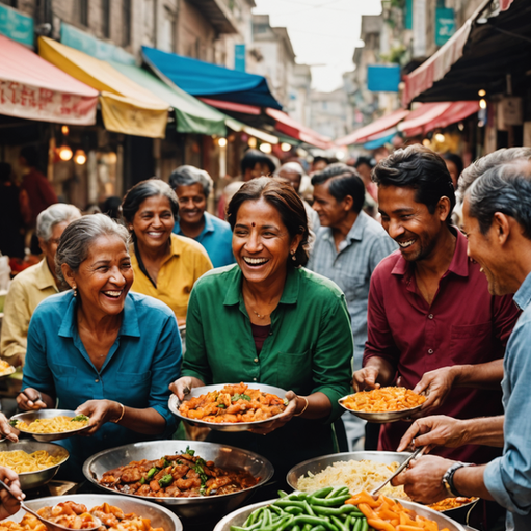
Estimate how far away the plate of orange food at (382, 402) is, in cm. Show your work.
Edges: (349, 411), (425, 396)
Real size ~ 35.2 cm
Size in the image = sqrt((425 - 349)**2 + (411 - 396)**2) = 77 px
Focal length ~ 720 px
Distance from the camera = focal length * real size / size in the image = 720 * 35.2 / 77 = 329.1 cm
